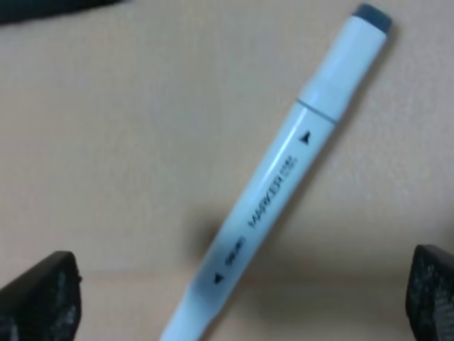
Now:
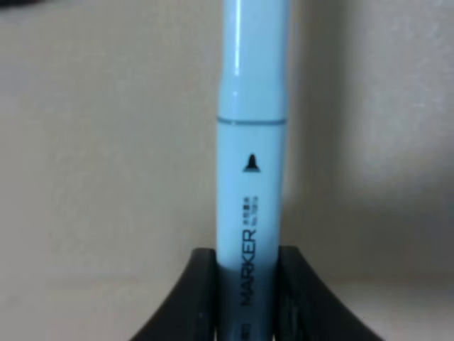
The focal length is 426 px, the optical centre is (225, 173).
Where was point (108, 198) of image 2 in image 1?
[124, 195]
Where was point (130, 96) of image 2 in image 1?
[149, 97]
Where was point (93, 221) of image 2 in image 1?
[110, 218]
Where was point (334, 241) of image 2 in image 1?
[336, 240]
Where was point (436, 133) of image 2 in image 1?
[424, 131]
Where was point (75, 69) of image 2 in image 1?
[102, 74]
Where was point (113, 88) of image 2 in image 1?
[134, 90]
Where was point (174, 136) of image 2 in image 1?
[185, 134]
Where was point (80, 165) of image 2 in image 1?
[101, 162]
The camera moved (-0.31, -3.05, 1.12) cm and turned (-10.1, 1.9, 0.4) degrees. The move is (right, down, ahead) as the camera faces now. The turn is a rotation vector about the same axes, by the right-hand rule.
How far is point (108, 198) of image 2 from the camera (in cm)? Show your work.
In image 1: (124, 195)
Lens distortion: small
Without the rotation = (124, 195) rotated by (10.1, -1.9, -0.4) degrees = (108, 120)
Shift in y = 120 - 198 = -78 px
Pixels from centre = 120 - 173 = -53 px
Depth = (focal length * move down - pixels from centre * move ahead) / shift = (426 * (-3.05) - (-53) * 1.12) / (-78) = (-1299.3 - (-59.36)) / (-78) = -1239.94 / (-78) = 15.9 cm
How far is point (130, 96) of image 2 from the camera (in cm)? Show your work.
In image 1: (149, 97)
Lens distortion: small
Without the rotation = (149, 97) rotated by (10.1, -1.9, -0.4) degrees = (129, 16)
Shift in y = 16 - 96 = -80 px
Pixels from centre = 16 - 173 = -157 px
Depth = (focal length * move down - pixels from centre * move ahead) / shift = (426 * (-3.05) - (-157) * 1.12) / (-80) = (-1299.3 - (-175.84)) / (-80) = -1123.46 / (-80) = 14.0 cm
